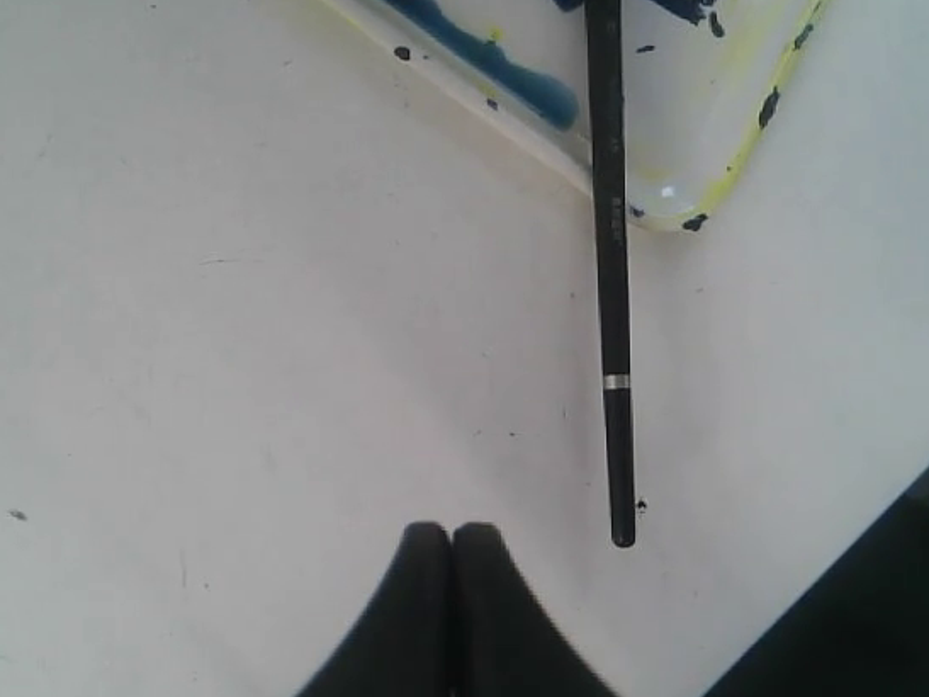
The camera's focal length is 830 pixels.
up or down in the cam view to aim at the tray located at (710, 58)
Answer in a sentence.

To point straight at the tray located at (710, 58), the robot's hand shifts in its camera picture up.

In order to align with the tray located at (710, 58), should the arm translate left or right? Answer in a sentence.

To center on the tray located at (710, 58), the arm must translate right.

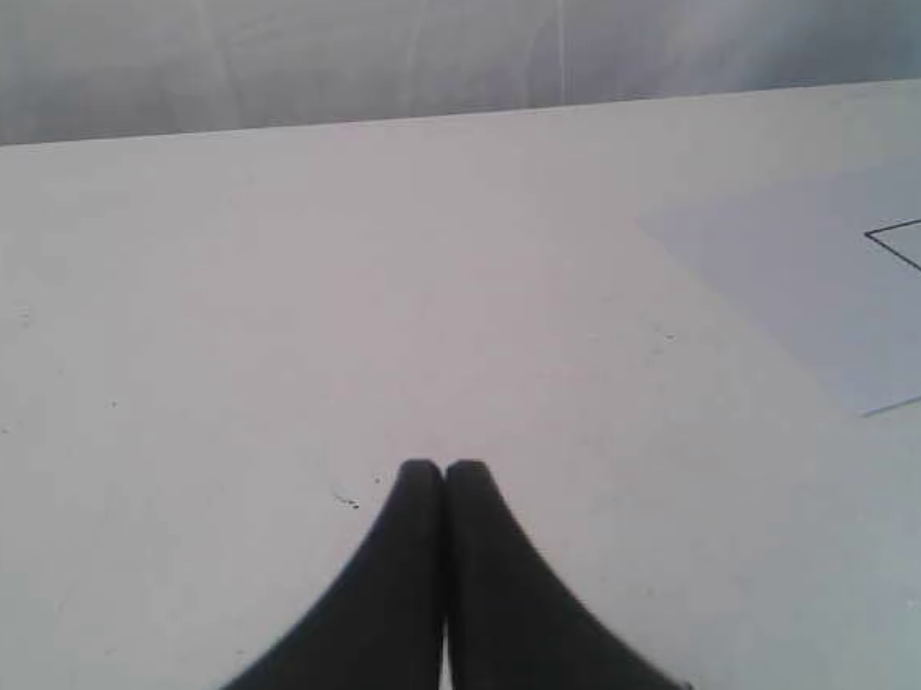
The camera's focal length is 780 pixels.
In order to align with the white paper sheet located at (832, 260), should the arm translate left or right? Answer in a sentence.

To center on the white paper sheet located at (832, 260), the arm must translate right.

